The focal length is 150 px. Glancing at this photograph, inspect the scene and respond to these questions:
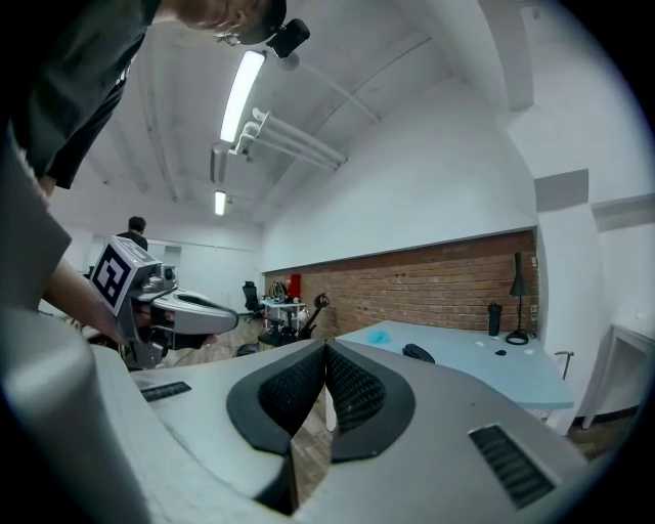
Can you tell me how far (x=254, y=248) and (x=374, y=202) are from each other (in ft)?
14.428

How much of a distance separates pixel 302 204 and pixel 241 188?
1567 mm

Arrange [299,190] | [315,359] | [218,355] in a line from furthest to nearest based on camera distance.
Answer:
[299,190], [218,355], [315,359]

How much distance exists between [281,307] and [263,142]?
2.285 meters

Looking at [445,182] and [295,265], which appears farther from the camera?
[295,265]

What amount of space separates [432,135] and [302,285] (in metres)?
2.746

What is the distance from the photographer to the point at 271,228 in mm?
4238

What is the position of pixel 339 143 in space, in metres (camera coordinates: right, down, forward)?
(0.166, -1.709, 1.951)

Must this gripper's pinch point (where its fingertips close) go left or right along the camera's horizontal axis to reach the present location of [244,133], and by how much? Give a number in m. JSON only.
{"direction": "left", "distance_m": 0.938}

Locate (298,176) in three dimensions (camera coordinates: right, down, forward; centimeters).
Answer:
(-56.7, -161.6, 273.8)

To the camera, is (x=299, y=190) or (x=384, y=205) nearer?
(x=384, y=205)

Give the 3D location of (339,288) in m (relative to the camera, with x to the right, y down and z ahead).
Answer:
(0.148, 0.358, 1.995)

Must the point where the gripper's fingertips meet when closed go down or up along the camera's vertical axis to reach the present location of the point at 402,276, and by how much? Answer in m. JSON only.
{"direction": "down", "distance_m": 0.095}

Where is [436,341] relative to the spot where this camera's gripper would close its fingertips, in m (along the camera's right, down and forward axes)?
(0.668, 0.439, 0.662)

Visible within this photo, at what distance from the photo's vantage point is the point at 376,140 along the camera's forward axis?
151.0cm

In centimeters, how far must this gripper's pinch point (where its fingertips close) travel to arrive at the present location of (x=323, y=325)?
224.7

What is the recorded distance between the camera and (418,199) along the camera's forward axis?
112.7 centimetres

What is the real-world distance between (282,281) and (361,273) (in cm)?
230.4

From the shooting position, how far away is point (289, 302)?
2615mm

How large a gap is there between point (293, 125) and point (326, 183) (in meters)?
0.952

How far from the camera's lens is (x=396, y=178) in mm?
1296

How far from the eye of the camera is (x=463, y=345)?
2.095 feet

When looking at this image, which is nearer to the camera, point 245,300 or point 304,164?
point 304,164

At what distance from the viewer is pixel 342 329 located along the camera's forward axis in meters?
1.867

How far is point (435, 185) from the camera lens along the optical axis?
1007 millimetres

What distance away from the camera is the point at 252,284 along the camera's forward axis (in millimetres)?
4359

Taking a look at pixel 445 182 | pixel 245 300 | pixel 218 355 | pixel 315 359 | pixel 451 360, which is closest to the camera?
pixel 315 359
